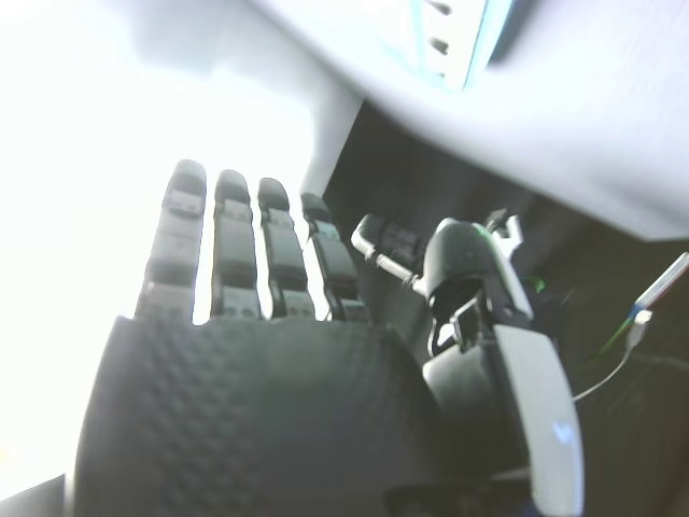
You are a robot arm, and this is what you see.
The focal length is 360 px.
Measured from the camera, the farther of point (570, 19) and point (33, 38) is point (33, 38).
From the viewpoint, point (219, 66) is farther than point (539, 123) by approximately 8.1 cm.
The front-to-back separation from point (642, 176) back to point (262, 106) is 14.9 cm.
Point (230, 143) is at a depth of 51.8 cm.
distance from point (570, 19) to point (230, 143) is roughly 44.4 cm
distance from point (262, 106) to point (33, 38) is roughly 26.5 cm
